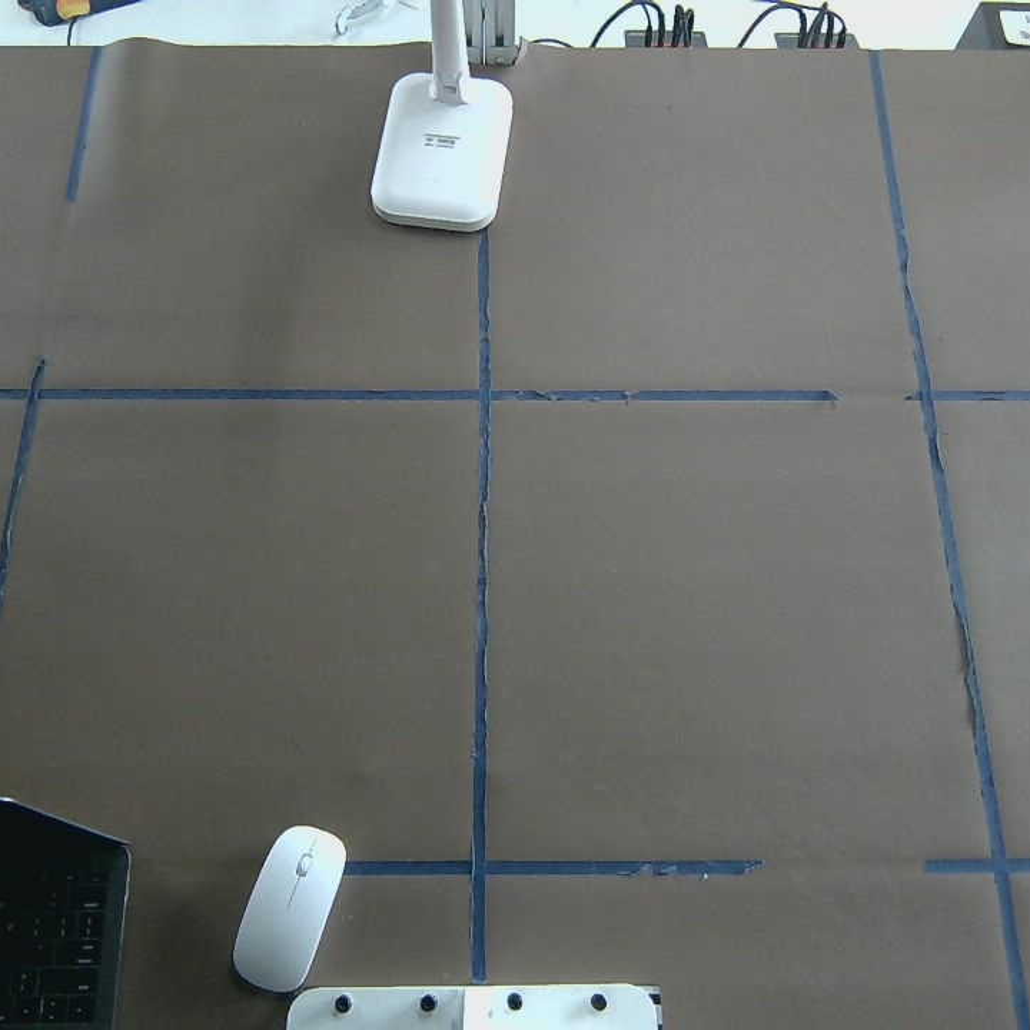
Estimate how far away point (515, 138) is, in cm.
99.0
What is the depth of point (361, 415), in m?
0.89
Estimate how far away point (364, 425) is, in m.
0.89
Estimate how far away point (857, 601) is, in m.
0.83
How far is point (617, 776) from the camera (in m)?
0.79
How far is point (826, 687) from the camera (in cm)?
80.8
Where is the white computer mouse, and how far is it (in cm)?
(299, 877), 73.2 cm
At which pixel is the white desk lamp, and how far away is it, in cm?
(439, 163), 96.3 cm
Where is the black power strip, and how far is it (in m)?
(821, 36), 1.122 m
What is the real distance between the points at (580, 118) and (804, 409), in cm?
38.1
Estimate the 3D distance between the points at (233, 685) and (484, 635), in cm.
20.5
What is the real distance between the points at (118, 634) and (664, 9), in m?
0.89
